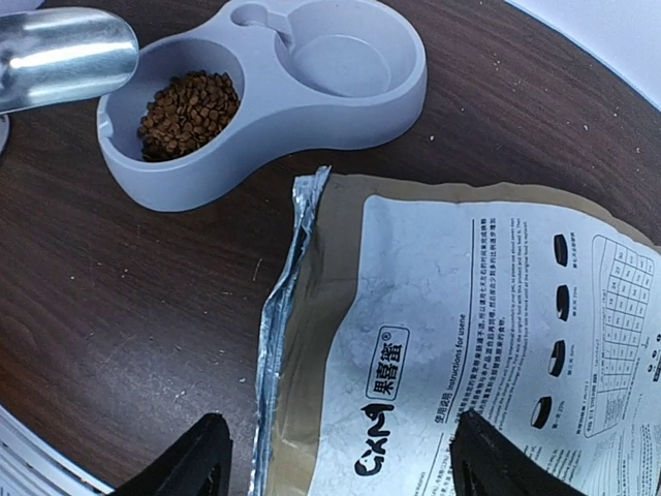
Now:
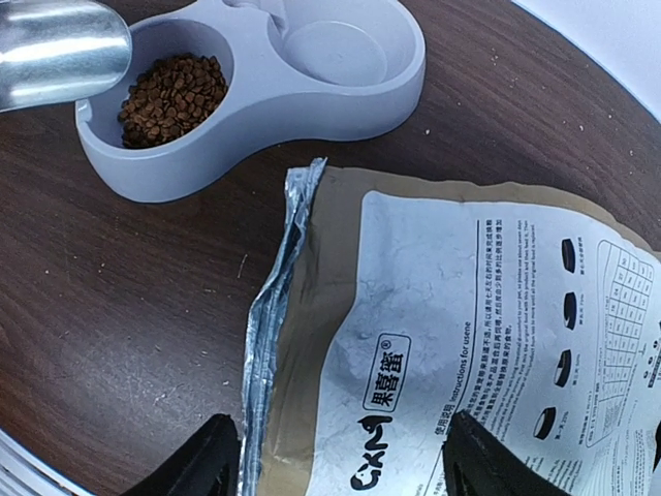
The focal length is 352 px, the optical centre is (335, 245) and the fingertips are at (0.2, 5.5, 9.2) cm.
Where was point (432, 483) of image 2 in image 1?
[434, 470]
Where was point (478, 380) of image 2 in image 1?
[473, 369]
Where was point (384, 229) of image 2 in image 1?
[385, 230]
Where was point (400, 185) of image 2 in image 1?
[399, 189]
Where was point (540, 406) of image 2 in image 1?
[536, 395]
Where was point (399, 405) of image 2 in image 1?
[399, 393]
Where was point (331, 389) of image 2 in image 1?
[335, 378]
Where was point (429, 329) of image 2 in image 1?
[426, 321]
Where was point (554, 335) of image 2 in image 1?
[547, 326]
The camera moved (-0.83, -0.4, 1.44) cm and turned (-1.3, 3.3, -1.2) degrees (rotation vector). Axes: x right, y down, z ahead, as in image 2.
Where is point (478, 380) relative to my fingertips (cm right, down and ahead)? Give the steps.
Same point in image 1: (473, 369)
Lens distortion: significant, but it mostly cancels in the depth
Without the rotation = (473, 369) rotated by (1.3, -3.3, 1.2) degrees = (447, 360)
Parallax in x = 447 − 478 = -31 px
Pixels from centre = 447 − 335 = 112 px
Depth = (focal length × move right − pixels from centre × move ahead) ÷ parallax = (352 × (-0.83) − 112 × 1.44) ÷ (-31) = (-292.16 − 161.28) ÷ (-31) = -453.44 ÷ (-31) = 14.6 cm
Right of the camera ≈ 6.7 cm
Down from the camera ≈ 6.3 cm
Offset = (right, down, depth) − fingertips = (6.7, 6.3, 14.6) − (0.2, 5.5, 9.2) = (6.5, 0.8, 5.4) cm
Between the fingers? no
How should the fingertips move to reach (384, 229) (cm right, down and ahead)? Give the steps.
Same point in image 1: (385, 230)
Lens distortion: small
Without the rotation = (385, 230) rotated by (1.3, -3.3, 1.2) degrees = (365, 223)
Parallax in x = 365 − 384 = -19 px
Pixels from centre = 365 − 335 = 30 px
Depth = (focal length × move right − pixels from centre × move ahead) ÷ parallax = (352 × (-0.83) − 30 × 1.44) ÷ (-19) = (-292.16 − 43.2) ÷ (-19) = -335.36 ÷ (-19) = 17.7 cm
Right of the camera = (x − centre x) × depth ÷ focal length = (384 − 335) × 17.7 ÷ 352 = 2.5 cm
Down from the camera = (y − centre y) × depth ÷ focal length = (229 − 245) × 17.7 ÷ 352 = -0.8 cm
Offset = (right, down, depth) − fingertips = (2.5, -0.8, 17.7) − (0.2, 5.5, 9.2) = (2.3, -6.3, 8.5) cm
Between the fingers? no
